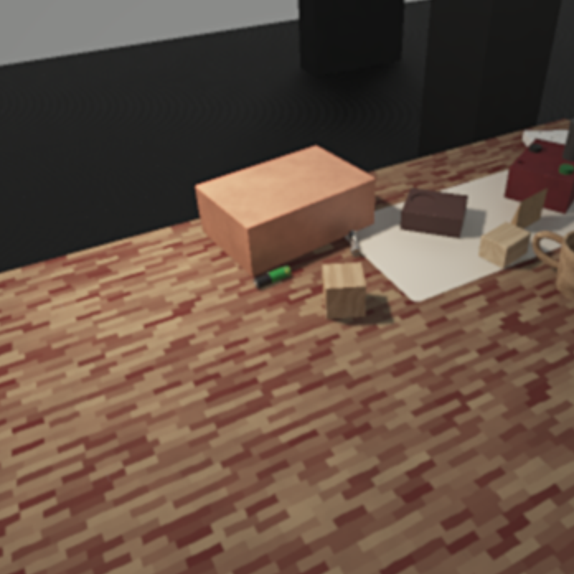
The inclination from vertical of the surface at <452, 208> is 89 degrees.
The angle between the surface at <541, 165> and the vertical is 88 degrees.
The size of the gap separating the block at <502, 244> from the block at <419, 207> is 4 cm.
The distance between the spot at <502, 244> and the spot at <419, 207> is 14 cm.
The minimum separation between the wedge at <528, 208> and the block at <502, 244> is 3 cm.
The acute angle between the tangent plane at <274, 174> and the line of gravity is 90 degrees.
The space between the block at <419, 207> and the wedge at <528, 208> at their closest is 6 cm.
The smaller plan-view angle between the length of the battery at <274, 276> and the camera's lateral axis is 31 degrees.
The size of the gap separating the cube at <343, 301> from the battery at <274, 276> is 6 cm.
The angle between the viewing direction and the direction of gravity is 52 degrees.
